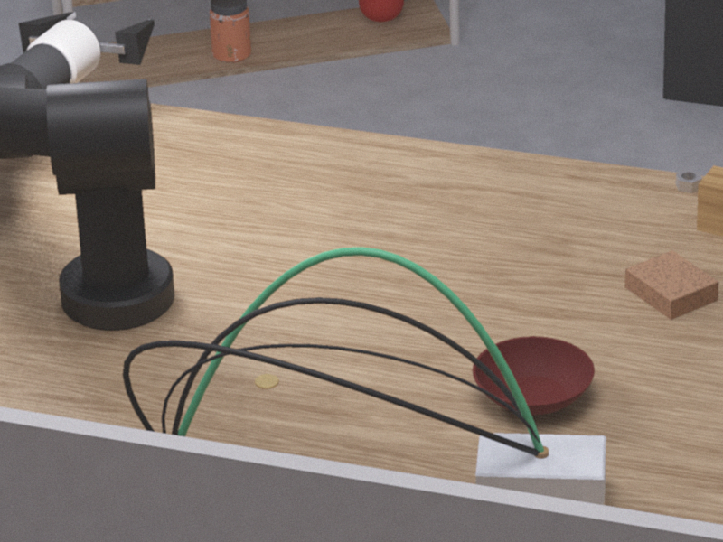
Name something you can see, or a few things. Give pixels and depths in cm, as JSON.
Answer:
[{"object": "nut", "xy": [688, 181], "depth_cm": 329.7}, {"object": "box", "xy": [671, 285], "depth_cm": 310.3}]

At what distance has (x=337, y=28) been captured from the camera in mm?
5126

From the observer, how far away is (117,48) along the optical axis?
11.136ft

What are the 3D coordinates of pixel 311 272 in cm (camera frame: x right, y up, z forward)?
(-5.3, -0.1, 319.1)

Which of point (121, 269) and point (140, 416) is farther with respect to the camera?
point (121, 269)

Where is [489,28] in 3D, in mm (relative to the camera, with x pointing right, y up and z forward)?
(216, 410, 5133)

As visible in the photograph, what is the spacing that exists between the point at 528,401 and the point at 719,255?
34.0 centimetres

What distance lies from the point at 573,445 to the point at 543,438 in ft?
0.098

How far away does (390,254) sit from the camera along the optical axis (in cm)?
273.0

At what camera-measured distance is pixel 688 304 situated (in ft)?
10.157

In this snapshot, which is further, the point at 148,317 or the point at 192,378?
the point at 148,317

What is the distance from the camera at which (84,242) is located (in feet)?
10.142

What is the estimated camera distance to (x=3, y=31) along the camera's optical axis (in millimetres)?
5181

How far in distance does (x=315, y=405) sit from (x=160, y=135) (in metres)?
0.573

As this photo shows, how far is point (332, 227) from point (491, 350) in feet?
1.790

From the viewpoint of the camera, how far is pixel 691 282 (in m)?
3.106

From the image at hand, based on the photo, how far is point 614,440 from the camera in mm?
2919

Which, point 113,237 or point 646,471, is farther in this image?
point 113,237
